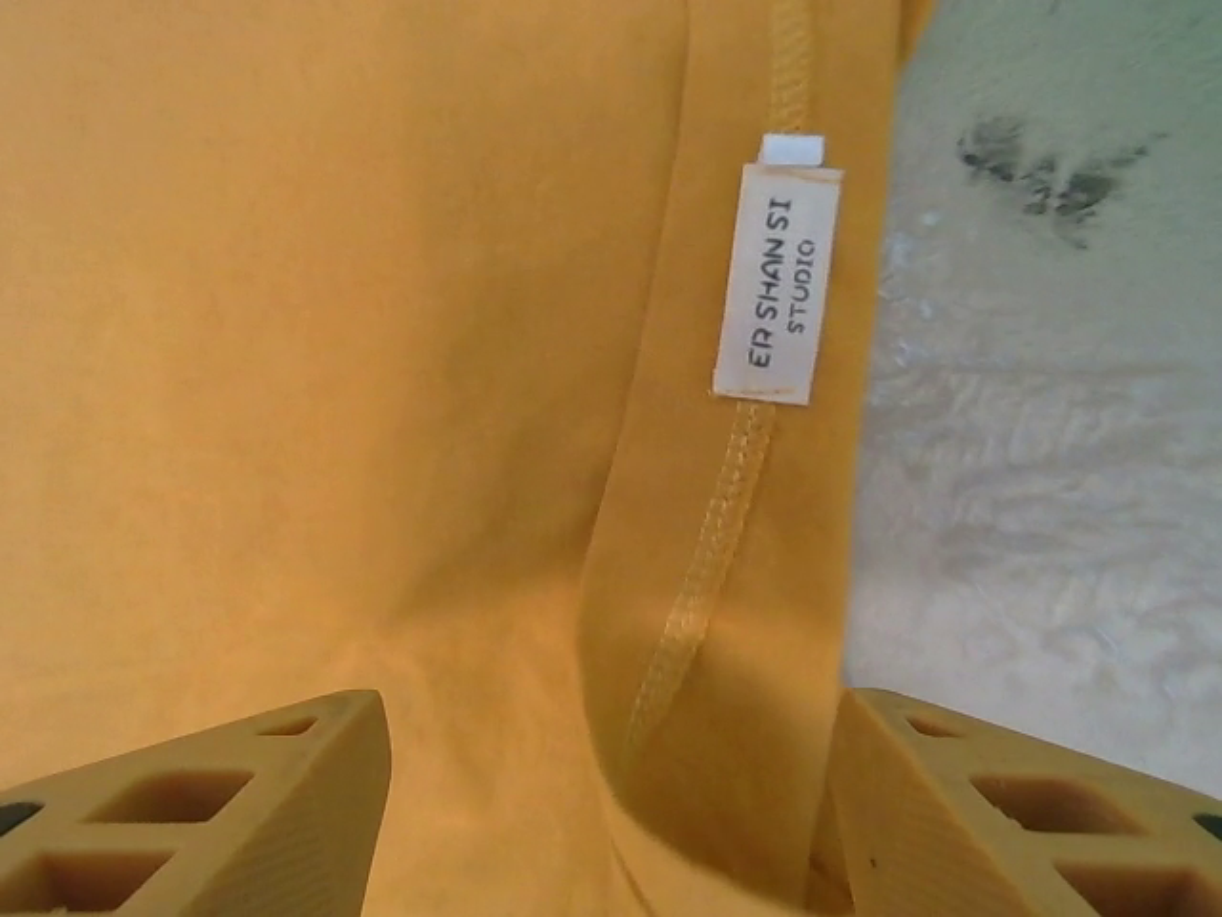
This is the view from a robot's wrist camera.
A ruler laid along the cream tag would read about five centimetres.
